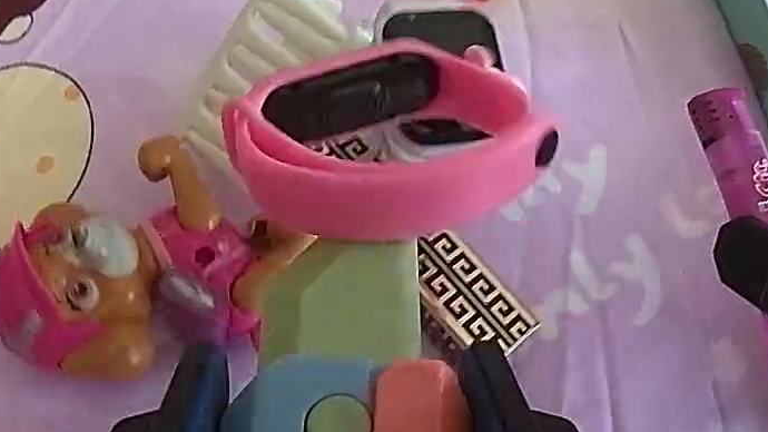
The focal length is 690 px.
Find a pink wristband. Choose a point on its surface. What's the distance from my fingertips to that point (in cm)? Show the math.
Where the fingertips would meet: at (335, 364), depth: about 13.1 cm
Pink wristband: at (305, 189), depth: about 12.0 cm
Forward = object depth - fingertip depth = 12.0 - 13.1 = -1.1 cm
Right of the fingertips: about -0.5 cm
Down from the fingertips: about -3.4 cm
Distance = sqrt(forward^2 + right^2 + down^2) = sqrt((-1.1)^2 + (-0.5)^2 + (-3.4)^2) = 3.6 cm
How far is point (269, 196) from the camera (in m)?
0.123
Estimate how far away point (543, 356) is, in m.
0.173
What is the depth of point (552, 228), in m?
0.193
